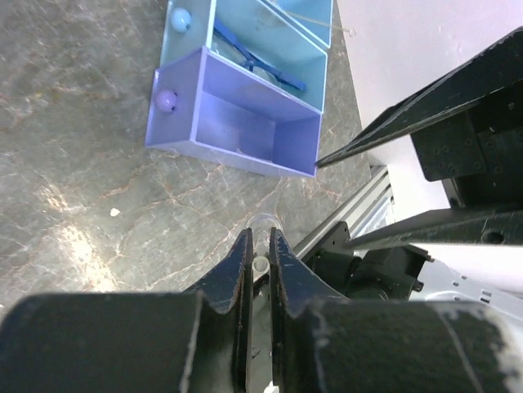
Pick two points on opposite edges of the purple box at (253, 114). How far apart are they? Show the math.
Physical size ≈ 18.0 cm
Endpoints: (152, 90), (319, 131)
Size in the image = √((319 − 152)² + (131 − 90)²) = 172 px
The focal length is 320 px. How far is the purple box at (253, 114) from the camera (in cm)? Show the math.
Depth = focal length × physical size / size in the image = 320 × 18.0 / 172 = 33.5 cm
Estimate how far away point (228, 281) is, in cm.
8.8
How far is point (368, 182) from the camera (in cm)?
61.0
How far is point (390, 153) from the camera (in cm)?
65.2
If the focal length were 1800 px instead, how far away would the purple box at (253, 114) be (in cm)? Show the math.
Depth = focal length × physical size / size in the image = 1800 × 18.0 / 172 = 188.4 cm
